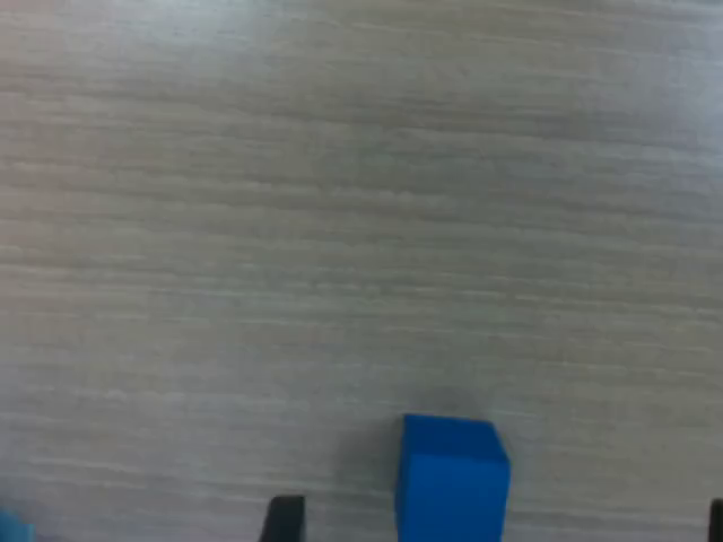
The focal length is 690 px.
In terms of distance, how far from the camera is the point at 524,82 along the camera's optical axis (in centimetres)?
17.9

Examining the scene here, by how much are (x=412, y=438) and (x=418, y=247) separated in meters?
0.050

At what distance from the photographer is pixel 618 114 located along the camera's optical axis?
18.0 centimetres

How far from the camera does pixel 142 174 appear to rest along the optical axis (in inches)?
7.18

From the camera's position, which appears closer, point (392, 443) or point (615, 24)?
point (615, 24)

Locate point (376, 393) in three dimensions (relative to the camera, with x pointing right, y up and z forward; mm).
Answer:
(5, -34, 194)

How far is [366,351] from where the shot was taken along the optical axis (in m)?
0.192

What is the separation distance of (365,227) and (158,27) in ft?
0.238

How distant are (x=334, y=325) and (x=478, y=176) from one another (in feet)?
0.184

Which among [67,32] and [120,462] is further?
[120,462]

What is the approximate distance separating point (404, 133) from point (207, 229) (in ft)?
0.192

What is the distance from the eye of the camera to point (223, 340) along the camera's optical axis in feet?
0.626

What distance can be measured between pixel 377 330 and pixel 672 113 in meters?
0.096

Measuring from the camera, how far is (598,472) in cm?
19.9

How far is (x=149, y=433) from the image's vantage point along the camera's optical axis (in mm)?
195

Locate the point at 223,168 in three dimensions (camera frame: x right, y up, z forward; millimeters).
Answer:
(-36, 28, 182)

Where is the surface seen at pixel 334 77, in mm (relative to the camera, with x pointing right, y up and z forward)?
(-7, 50, 178)

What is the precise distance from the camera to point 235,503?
7.85 inches

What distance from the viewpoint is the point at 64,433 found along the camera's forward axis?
195mm
